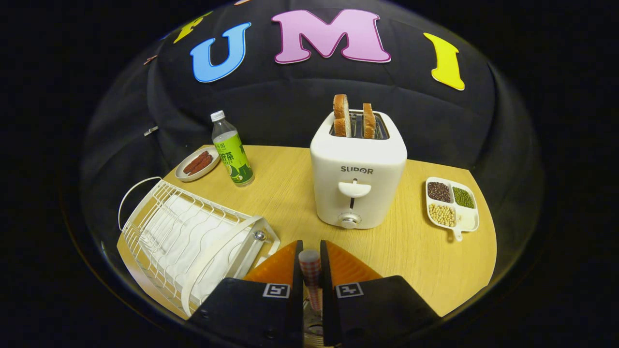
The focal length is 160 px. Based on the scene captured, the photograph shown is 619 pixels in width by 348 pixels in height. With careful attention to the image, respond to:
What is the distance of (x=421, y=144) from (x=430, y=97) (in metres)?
0.203

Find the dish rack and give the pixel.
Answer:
(159, 218)

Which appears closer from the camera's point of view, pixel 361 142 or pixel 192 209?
pixel 361 142

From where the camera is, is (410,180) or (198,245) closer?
(198,245)

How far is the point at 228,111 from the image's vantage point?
1.672ft

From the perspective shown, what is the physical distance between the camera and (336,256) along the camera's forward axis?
11.0cm

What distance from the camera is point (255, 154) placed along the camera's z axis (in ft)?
1.654

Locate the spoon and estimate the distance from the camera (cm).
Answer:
(309,265), 8.8 cm

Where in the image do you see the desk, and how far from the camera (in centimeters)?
(411, 251), 20.2 centimeters

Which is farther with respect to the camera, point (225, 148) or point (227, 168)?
point (227, 168)

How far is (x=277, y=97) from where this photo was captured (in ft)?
1.463

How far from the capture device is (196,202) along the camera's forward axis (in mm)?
320

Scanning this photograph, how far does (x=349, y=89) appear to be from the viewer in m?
0.389

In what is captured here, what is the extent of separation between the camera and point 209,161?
460mm

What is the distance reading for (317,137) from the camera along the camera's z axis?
202 millimetres

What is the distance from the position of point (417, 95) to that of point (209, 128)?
2.827 feet

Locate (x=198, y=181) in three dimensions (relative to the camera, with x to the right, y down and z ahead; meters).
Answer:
(-0.363, 0.003, 0.408)

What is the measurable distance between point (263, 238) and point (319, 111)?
44.6 centimetres

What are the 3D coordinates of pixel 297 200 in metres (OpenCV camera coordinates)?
(-0.033, 0.048, 0.325)

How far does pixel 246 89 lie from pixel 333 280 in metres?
0.614
